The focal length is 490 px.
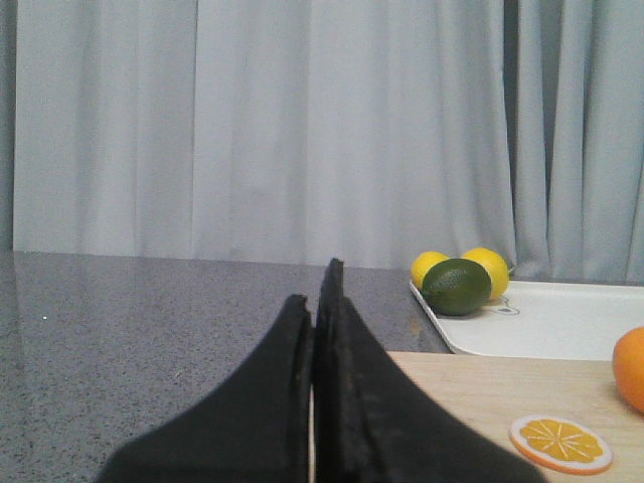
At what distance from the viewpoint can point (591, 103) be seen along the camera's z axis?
775 millimetres

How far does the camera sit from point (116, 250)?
31.40 inches

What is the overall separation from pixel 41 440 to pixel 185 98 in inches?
21.74

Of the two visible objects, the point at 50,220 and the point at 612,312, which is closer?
the point at 612,312

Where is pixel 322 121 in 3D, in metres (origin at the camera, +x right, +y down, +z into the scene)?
(0.000, -0.151, 0.763)

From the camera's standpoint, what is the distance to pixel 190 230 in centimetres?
79.2

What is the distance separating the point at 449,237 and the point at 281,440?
76.9 cm

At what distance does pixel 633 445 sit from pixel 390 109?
554 mm

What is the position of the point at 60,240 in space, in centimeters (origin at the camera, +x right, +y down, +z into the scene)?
(-42.6, 3.6, 80.9)

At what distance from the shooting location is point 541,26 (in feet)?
2.44

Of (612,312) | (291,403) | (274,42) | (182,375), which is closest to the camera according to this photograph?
(291,403)

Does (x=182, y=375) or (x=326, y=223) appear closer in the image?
(x=182, y=375)

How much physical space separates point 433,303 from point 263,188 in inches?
13.38

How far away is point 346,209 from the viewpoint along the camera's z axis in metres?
0.79

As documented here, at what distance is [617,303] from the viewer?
659 millimetres

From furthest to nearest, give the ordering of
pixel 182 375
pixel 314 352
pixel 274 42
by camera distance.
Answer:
pixel 274 42, pixel 182 375, pixel 314 352

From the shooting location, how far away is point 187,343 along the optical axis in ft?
1.55

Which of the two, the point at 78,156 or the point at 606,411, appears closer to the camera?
the point at 606,411

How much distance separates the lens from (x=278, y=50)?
0.75 m

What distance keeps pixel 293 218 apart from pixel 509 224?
1.119ft

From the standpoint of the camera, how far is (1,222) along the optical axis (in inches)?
30.83

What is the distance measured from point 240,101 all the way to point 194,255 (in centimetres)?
25.5

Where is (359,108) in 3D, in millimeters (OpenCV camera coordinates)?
(57, -171, 759)
